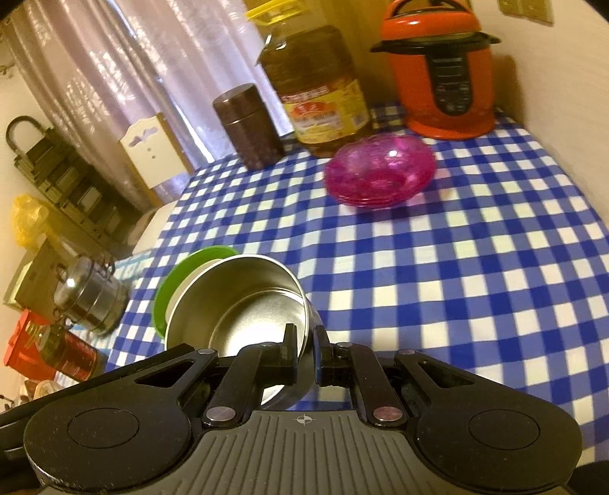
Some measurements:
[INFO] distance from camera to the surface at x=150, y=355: 0.398 m
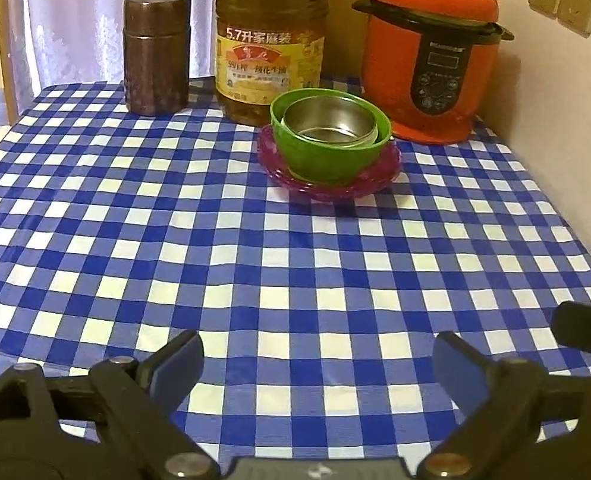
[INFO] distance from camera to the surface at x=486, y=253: 0.491 m
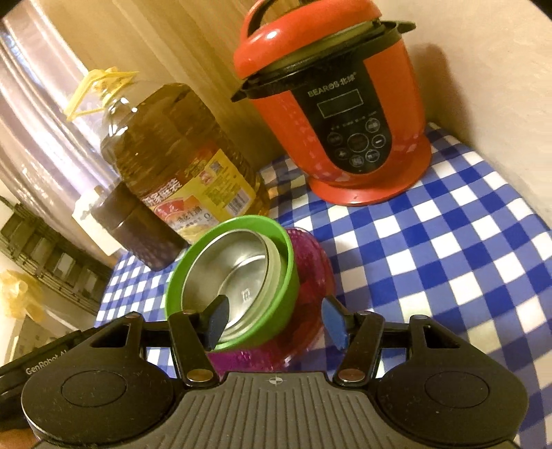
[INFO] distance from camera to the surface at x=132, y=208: 0.432 m
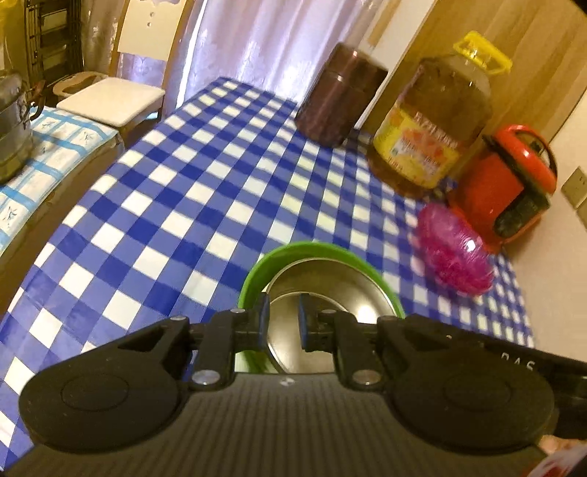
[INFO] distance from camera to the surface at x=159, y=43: 0.929 m
